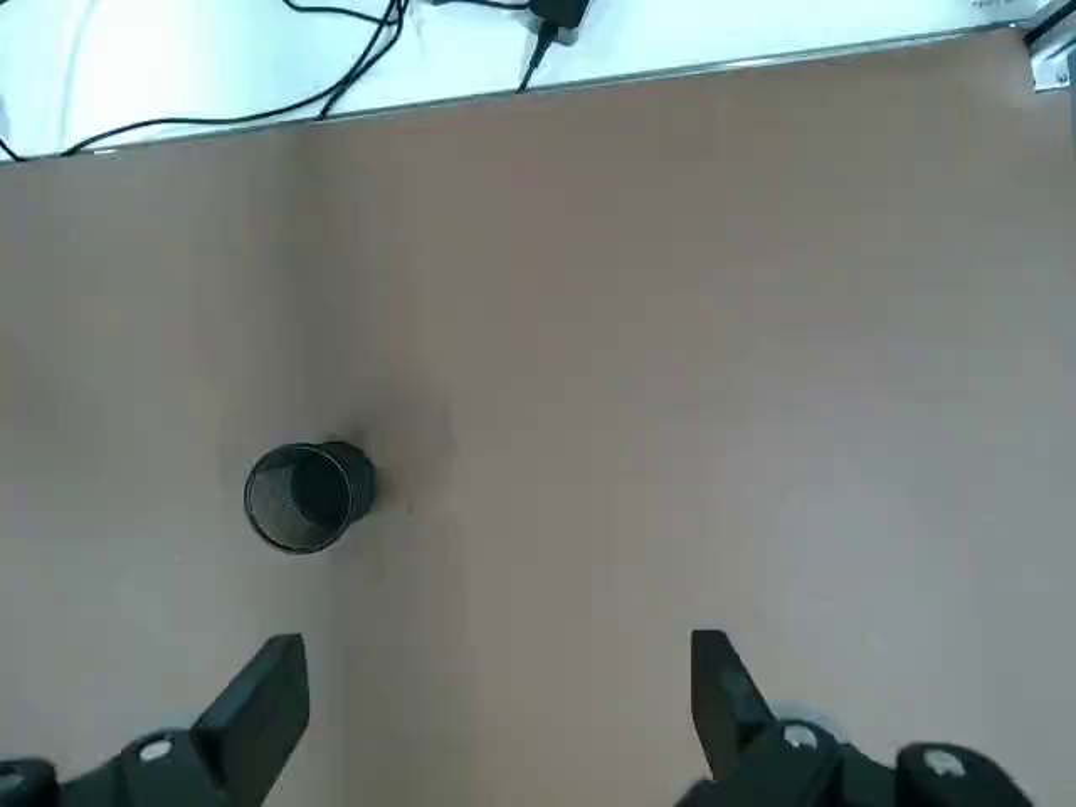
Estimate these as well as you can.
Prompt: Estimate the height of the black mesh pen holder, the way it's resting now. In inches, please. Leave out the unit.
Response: 3.2

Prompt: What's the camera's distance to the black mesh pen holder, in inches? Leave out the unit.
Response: 23.9

